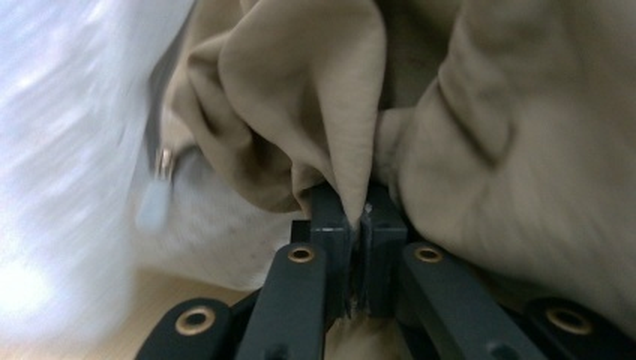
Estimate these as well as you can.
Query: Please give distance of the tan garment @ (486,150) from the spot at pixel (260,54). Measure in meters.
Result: 0.06
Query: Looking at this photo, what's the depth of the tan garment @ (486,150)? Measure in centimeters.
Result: 7
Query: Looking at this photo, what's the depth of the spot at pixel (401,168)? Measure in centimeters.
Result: 8
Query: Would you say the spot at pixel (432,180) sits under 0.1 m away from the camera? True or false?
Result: True.
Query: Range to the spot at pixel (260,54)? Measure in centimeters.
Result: 8
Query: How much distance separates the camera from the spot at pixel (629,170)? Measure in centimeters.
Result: 5
